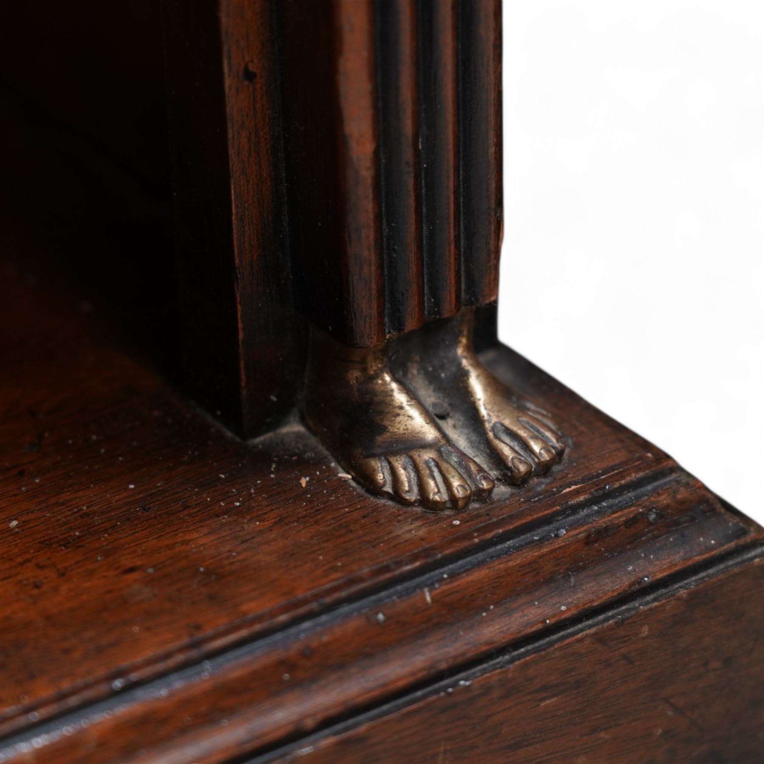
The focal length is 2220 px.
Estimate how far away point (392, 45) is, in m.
0.349
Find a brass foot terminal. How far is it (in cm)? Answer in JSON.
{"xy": [424, 416], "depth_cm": 38.2}
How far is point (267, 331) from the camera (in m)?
0.384
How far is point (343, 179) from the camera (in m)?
0.356
